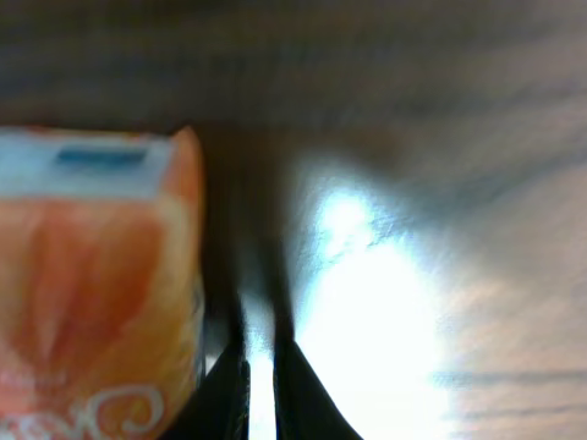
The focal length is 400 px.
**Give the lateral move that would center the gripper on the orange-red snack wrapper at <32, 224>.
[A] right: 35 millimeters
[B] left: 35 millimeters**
B

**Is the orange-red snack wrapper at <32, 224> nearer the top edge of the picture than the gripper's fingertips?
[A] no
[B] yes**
B

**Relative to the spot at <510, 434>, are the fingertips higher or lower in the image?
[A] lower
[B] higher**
B

